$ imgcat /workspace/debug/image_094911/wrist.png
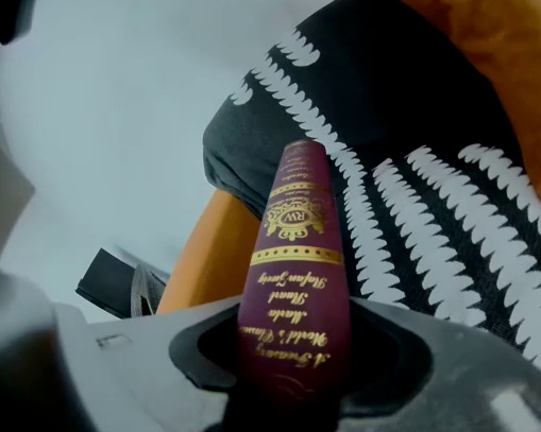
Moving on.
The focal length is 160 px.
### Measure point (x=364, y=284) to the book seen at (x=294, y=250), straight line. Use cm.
12.6 centimeters.

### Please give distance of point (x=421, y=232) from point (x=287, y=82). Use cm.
29.1 centimeters.

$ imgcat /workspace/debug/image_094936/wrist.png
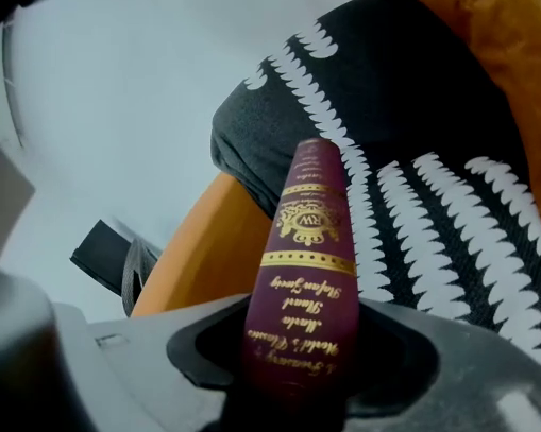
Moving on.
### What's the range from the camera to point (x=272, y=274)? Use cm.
8.2 centimeters.

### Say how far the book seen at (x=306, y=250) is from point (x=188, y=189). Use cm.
60.8 centimeters.

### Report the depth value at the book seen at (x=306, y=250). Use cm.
8.5 centimeters.

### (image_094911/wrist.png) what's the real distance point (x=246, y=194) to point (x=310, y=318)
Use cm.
30.4 centimeters.

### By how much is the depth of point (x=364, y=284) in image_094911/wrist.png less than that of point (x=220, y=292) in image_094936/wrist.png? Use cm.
7.2 centimeters.

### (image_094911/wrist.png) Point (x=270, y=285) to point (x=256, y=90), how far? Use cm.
31.1 centimeters.

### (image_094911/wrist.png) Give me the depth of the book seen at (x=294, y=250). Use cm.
9.0 centimeters.

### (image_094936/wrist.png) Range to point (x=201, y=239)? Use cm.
24.4 centimeters.

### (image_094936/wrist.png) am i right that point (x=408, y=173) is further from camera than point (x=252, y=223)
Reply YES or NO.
NO.

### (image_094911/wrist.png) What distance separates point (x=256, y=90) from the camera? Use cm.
24.6 centimeters.

